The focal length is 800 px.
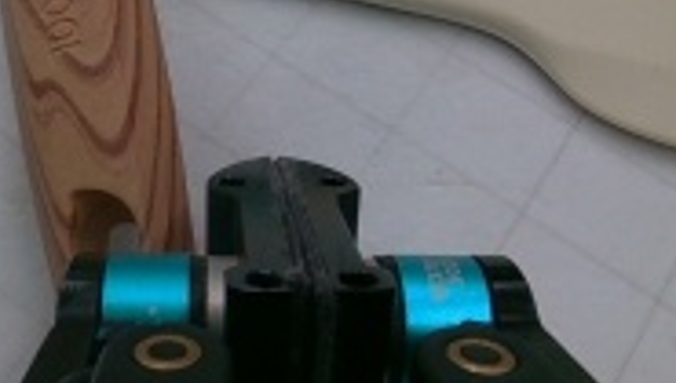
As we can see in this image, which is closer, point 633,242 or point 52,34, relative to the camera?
point 52,34

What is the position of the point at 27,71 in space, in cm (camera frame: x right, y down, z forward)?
(-4.4, -1.7, 10.7)

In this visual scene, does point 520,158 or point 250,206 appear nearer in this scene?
point 250,206

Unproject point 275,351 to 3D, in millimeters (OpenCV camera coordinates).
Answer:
(-6, 15, 76)

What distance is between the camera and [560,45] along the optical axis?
0.143 meters

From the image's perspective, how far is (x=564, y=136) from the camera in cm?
14.1

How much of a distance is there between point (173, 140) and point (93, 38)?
1.9 centimetres

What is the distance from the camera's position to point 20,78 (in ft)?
0.355

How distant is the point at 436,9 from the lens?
0.143 m

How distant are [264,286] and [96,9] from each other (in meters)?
0.054

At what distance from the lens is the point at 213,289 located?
0.256 feet

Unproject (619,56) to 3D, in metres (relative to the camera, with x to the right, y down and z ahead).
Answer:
(0.046, -0.023, 0.144)

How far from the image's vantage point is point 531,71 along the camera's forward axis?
0.474 feet

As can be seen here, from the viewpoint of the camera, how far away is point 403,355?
0.080 meters

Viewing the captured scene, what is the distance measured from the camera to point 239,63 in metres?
0.136

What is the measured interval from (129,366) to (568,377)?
38mm

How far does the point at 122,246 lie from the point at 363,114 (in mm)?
60

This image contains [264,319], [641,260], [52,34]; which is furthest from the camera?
[641,260]

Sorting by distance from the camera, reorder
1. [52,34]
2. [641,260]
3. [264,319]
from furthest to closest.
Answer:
[641,260] → [52,34] → [264,319]

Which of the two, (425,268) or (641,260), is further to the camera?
(641,260)

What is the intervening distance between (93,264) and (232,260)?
0.046 ft

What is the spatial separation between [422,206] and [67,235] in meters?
0.061

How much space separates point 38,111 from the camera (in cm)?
10.5
